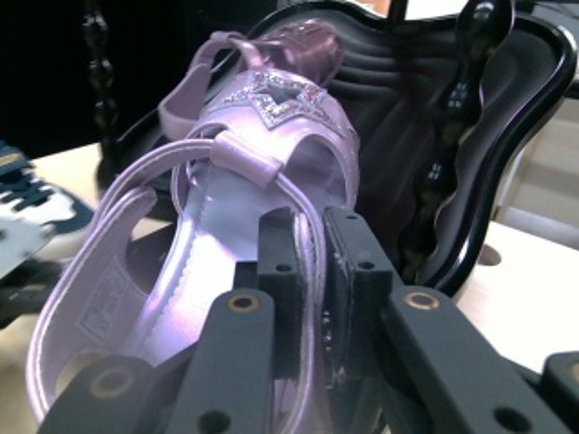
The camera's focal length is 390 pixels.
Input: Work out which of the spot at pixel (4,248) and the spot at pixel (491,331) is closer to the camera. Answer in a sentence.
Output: I'd say the spot at pixel (4,248).
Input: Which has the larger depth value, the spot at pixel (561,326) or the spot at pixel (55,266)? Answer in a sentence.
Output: My answer is the spot at pixel (561,326).
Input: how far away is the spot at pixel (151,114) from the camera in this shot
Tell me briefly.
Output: About 33.6 cm.
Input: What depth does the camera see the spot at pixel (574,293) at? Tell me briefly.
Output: Around 38.1 cm.
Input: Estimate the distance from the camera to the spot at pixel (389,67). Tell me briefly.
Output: 32.7 cm from the camera.
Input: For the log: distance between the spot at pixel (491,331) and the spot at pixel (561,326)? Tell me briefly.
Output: Best guess: 6.7 cm.
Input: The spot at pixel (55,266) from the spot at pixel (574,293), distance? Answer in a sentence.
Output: My estimate is 44.9 cm.
